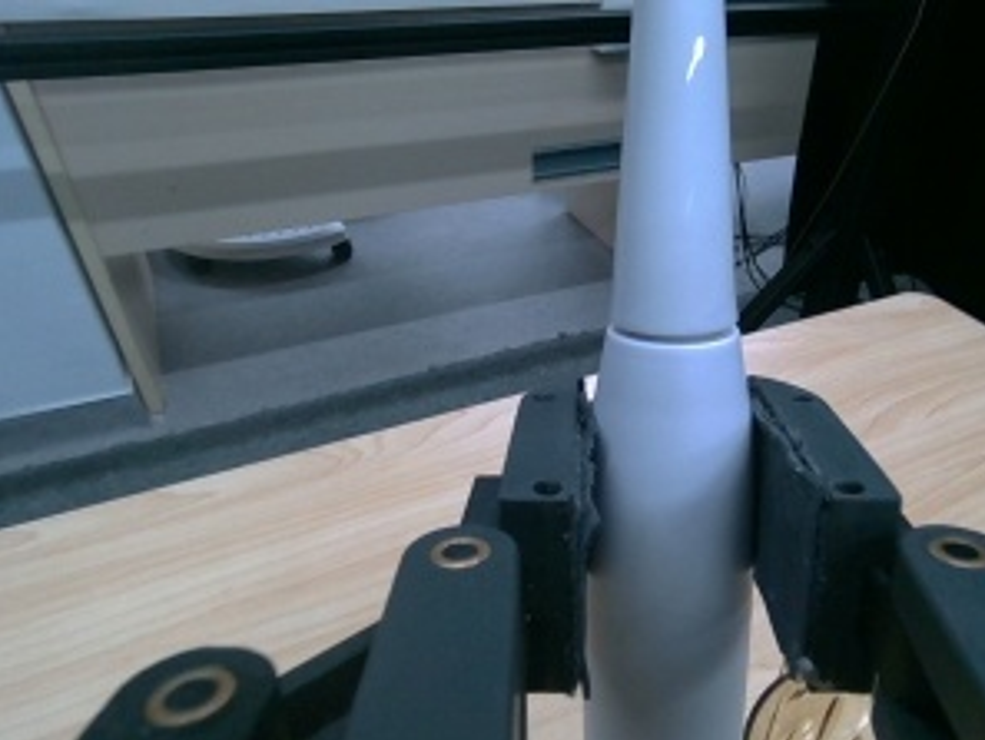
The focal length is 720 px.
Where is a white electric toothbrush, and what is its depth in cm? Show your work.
Position in the image: (671, 579)
Edge pixels: (595, 398), (747, 398)
Apparent size = 747 - 595 = 152 px
Real size: about 2.0 cm
Depth = focal length * real size / apparent size = 720 * 2.0 / 152 = 9.5 cm
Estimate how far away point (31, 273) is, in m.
1.095
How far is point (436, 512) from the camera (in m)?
0.397
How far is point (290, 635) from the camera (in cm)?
33.3
